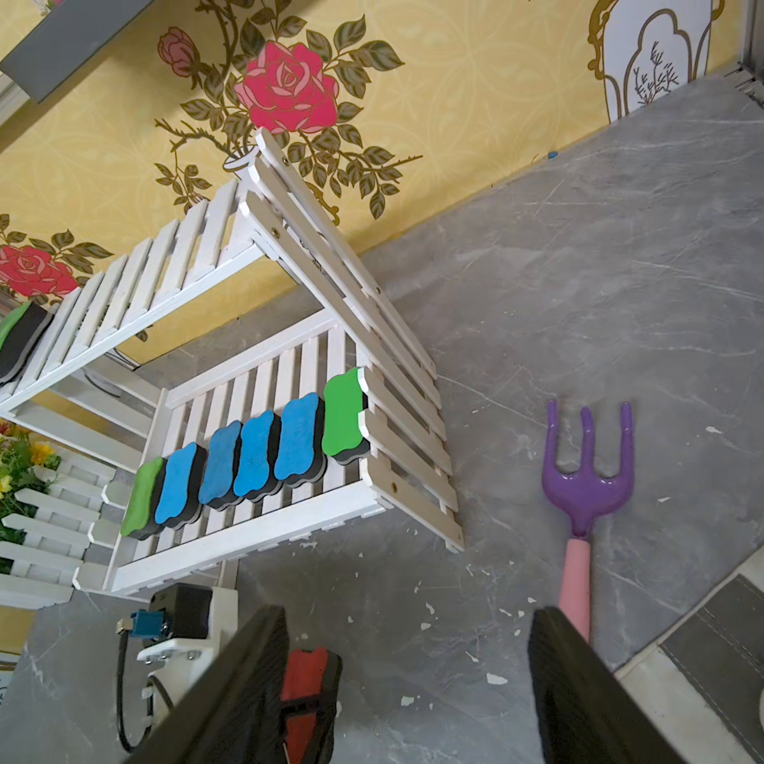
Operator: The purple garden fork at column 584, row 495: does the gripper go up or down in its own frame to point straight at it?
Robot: down
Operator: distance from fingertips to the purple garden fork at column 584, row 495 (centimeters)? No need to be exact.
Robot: 31 centimeters
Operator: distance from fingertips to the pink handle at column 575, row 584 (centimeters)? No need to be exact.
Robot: 28 centimeters
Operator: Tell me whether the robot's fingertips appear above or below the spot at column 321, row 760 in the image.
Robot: above
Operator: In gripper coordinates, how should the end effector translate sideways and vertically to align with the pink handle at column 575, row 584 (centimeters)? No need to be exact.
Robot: 13 centimeters right; 18 centimeters down
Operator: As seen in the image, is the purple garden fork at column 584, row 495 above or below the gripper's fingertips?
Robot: above
